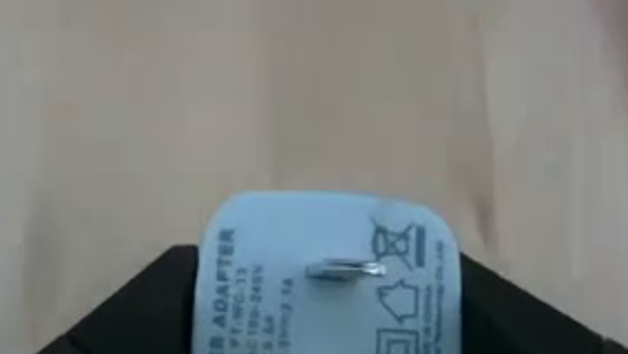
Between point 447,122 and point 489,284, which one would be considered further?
point 447,122

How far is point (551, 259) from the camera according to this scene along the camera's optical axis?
0.152 metres

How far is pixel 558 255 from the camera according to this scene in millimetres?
152

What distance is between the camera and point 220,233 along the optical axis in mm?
85

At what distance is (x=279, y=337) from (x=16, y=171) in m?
0.081

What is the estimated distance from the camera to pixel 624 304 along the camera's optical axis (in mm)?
152

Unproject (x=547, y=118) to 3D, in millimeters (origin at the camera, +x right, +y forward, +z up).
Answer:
(50, 160, 13)

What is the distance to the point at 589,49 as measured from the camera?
16.7 cm

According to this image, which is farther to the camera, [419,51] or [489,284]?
[419,51]

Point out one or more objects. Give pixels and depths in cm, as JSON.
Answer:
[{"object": "mint-green plug block", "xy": [326, 335], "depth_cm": 8.3}]

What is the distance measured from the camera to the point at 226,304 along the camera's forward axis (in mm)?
82

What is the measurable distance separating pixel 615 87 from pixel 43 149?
124 millimetres

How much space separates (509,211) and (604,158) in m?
0.025

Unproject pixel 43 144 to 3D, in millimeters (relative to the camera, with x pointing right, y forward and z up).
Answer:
(-55, 140, 6)

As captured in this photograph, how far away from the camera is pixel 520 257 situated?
5.93 inches

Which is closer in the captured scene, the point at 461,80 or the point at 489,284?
the point at 489,284

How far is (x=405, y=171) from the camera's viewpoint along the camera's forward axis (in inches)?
5.96

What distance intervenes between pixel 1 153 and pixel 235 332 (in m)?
0.081
